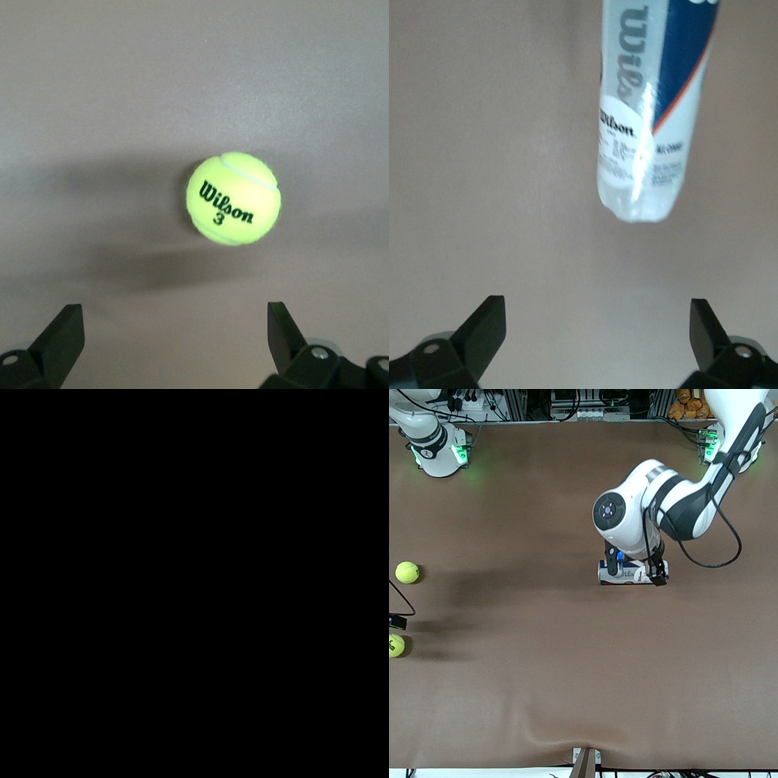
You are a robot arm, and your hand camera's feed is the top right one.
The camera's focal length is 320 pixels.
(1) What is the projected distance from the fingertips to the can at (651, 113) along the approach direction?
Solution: approx. 5.1 centimetres
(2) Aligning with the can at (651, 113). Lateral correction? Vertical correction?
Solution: right 3.2 centimetres and up 11.4 centimetres
